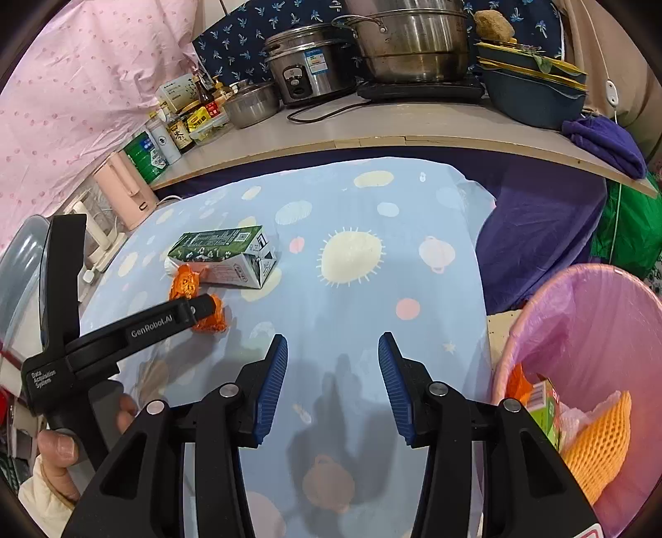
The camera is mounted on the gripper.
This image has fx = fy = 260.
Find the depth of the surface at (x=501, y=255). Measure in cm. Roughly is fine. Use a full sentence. The distance from the camera to the surface at (x=501, y=255) is 50 cm.
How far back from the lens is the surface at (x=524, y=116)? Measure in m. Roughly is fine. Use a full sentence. Measured from the camera, the surface at (x=524, y=116) is 0.28 m away.
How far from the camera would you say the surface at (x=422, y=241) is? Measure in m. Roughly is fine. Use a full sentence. In this image, the depth of the surface at (x=422, y=241) is roughly 0.23 m.
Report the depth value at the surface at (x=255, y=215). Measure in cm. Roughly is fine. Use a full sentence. From the lens, the surface at (x=255, y=215) is about 33 cm away.
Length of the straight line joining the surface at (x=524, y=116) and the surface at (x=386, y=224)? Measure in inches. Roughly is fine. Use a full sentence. The actual distance between the surface at (x=524, y=116) and the surface at (x=386, y=224) is close to 14 in.
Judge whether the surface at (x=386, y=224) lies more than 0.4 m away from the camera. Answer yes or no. No
